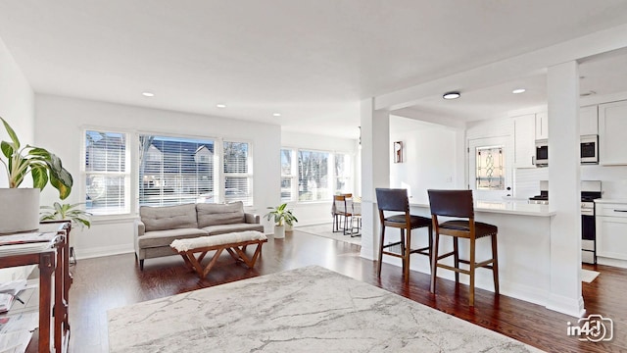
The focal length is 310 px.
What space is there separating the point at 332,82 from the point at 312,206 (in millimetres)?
4795

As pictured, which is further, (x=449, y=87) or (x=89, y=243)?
(x=89, y=243)

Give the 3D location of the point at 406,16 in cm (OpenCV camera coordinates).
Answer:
(70, -121, 239)

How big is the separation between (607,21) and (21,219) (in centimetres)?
422

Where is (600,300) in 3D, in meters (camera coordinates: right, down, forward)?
(2.75, 1.19, 3.02)

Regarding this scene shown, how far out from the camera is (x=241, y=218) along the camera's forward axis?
5.56 m

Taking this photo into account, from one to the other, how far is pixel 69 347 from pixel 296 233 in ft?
15.8

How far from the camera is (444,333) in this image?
2.34 metres

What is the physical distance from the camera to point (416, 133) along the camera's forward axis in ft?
25.3

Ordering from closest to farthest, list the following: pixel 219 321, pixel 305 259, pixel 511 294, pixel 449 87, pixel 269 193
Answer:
pixel 219 321 < pixel 511 294 < pixel 449 87 < pixel 305 259 < pixel 269 193

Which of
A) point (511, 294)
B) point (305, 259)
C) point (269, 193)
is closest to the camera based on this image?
point (511, 294)

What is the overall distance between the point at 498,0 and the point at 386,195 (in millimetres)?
2186

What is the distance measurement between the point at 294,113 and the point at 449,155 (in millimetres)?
3644

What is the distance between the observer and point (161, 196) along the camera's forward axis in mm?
5621

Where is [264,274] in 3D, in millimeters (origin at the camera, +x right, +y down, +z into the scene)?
(-614, 1209, 3904)

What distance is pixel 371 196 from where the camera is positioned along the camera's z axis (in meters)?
4.70

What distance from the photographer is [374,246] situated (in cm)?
463

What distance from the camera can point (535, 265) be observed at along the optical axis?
9.87 ft

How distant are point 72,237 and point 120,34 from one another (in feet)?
10.4

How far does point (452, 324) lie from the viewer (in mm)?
2504

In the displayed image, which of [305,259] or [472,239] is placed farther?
[305,259]

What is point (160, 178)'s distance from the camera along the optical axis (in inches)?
221

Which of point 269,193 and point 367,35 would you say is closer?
point 367,35
